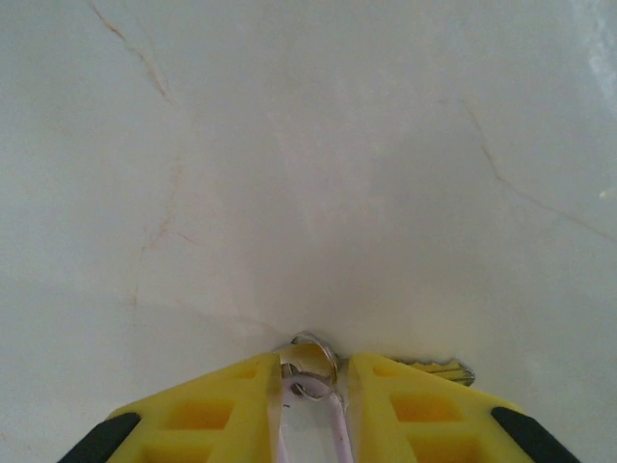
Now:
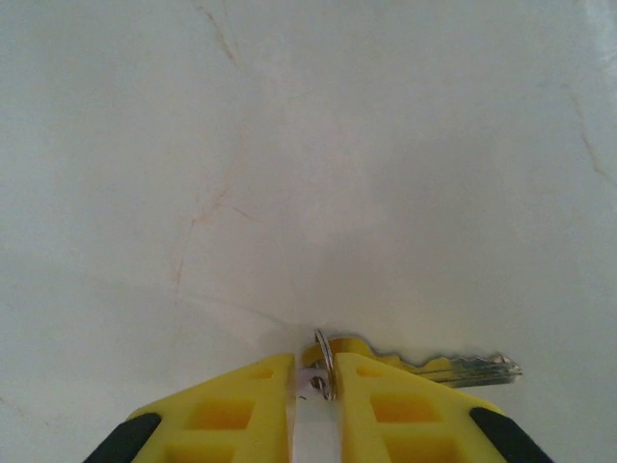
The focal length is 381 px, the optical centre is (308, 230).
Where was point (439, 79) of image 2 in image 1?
[349, 102]
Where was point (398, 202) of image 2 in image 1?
[323, 219]
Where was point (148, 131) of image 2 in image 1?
[96, 167]
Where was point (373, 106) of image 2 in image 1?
[293, 131]
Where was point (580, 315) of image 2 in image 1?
[498, 315]
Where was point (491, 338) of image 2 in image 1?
[419, 341]
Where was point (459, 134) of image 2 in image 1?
[372, 152]
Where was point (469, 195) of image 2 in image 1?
[387, 208]
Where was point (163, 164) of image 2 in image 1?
[112, 197]
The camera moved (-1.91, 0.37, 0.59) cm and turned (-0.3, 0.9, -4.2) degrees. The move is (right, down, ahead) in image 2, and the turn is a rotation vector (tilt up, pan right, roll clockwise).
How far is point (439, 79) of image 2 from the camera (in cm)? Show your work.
Match in image 1: (349, 102)
Lens distortion: small
With the camera's turn undone = (349, 102) rotated by (0.3, -0.9, 4.2) degrees = (352, 103)
Shift in x = 352 - 439 = -87 px
Pixels from centre = 352 - 308 = 44 px
Depth = (focal length * move right - pixels from centre * move ahead) / shift = (381 * (-1.91) - 44 * 0.59) / (-87) = (-727.71 - 25.96) / (-87) = -753.67 / (-87) = 8.7 cm
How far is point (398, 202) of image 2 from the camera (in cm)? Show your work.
Match in image 1: (323, 219)
Lens distortion: small
With the camera's turn undone = (323, 219) rotated by (0.3, -0.9, 4.2) degrees = (318, 218)
Shift in x = 318 - 398 = -80 px
Pixels from centre = 318 - 308 = 10 px
Depth = (focal length * move right - pixels from centre * move ahead) / shift = (381 * (-1.91) - 10 * 0.59) / (-80) = (-727.71 - 5.9) / (-80) = -733.61 / (-80) = 9.2 cm
